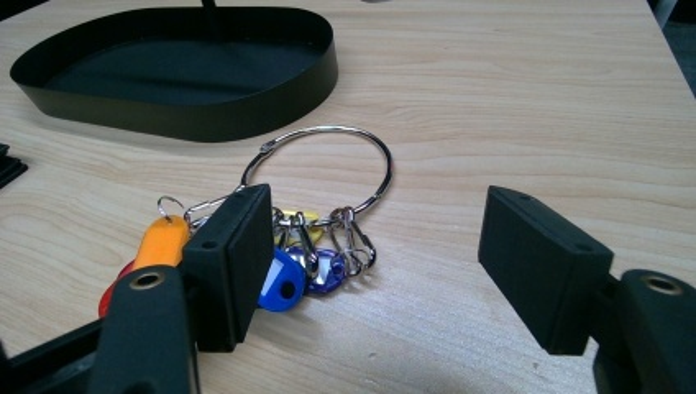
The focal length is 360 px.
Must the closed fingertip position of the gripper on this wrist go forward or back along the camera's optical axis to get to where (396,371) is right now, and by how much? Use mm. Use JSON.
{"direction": "forward", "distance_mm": 19}

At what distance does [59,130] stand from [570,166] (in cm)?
35.7

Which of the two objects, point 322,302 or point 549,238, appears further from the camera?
point 322,302

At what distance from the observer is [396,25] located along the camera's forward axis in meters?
0.339

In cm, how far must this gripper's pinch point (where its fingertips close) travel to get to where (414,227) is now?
6.8

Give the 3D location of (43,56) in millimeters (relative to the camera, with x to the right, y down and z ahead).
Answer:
(-288, -133, 335)

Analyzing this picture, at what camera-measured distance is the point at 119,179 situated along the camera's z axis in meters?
0.226

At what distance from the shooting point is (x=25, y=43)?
420 mm

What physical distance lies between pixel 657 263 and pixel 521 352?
7.4cm

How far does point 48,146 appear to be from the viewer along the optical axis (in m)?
0.263

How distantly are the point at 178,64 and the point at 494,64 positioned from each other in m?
0.280

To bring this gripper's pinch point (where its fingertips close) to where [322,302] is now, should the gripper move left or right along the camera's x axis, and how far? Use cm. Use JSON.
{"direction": "left", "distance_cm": 1.9}

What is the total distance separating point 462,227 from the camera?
0.172m

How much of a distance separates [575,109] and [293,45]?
23.8cm

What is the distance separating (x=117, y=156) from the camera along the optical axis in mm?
244

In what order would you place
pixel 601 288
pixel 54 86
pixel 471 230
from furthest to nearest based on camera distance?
pixel 54 86, pixel 471 230, pixel 601 288

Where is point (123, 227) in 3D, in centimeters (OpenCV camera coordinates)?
(-12.4, 1.7, 19.7)

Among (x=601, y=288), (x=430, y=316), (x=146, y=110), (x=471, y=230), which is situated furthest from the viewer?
(x=146, y=110)

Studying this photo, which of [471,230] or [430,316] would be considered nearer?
[430,316]

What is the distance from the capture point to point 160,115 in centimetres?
23.6

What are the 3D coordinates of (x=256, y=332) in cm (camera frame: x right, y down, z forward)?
(-3.7, 5.6, 14.7)

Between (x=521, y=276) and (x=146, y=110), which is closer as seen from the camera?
(x=521, y=276)

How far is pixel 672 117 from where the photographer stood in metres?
0.209

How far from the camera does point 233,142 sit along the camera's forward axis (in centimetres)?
24.0

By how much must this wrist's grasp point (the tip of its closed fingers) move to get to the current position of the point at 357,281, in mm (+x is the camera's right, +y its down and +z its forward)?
(-5, 31, 46)

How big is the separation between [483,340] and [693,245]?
104mm

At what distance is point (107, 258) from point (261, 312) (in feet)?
0.309
